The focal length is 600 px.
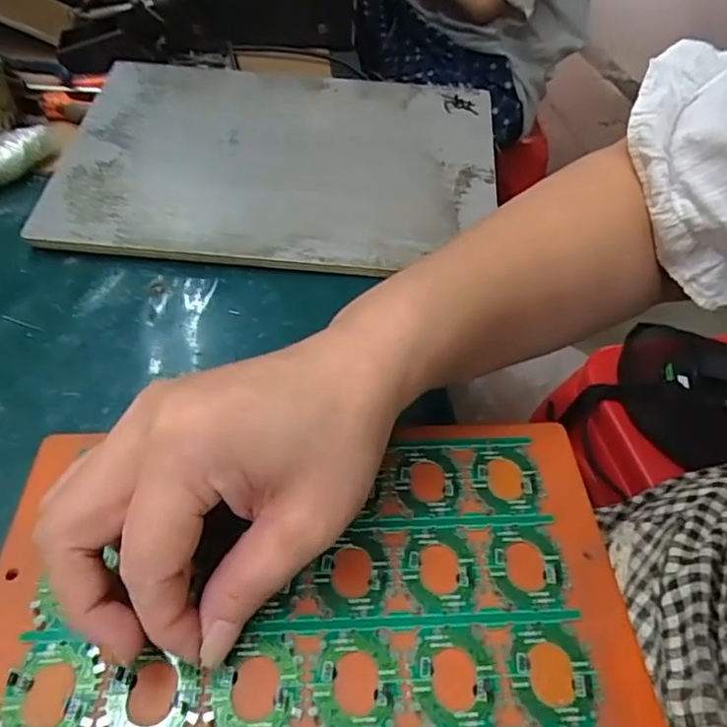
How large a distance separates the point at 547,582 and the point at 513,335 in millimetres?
107

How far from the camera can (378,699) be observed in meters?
0.20

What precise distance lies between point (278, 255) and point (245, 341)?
0.217 ft

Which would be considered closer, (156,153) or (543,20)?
(156,153)

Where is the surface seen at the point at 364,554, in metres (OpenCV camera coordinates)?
(0.001, 0.075, 0.236)

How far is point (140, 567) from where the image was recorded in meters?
0.18

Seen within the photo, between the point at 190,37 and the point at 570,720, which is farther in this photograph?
the point at 190,37

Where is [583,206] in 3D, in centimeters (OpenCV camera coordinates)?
(10.7, -7.7, 29.1)

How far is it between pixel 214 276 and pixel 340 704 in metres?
0.26

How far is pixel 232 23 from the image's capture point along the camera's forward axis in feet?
1.92

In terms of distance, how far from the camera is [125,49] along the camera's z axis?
51.8 centimetres

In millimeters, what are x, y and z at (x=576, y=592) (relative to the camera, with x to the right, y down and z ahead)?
(82, 88, 229)

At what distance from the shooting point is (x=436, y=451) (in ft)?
0.89

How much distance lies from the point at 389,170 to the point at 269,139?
9.5cm

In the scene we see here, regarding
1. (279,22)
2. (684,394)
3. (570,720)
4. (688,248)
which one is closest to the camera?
(570,720)

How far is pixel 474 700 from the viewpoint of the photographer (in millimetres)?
202

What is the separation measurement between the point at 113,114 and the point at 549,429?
0.40 meters

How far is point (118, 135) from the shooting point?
0.44 metres

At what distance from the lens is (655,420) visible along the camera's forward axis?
653 mm

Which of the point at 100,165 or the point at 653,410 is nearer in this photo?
the point at 100,165

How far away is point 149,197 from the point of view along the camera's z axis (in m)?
0.40

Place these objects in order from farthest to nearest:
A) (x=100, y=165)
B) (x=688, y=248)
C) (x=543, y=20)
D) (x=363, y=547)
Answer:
1. (x=543, y=20)
2. (x=100, y=165)
3. (x=688, y=248)
4. (x=363, y=547)

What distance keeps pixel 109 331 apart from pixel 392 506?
0.20 m
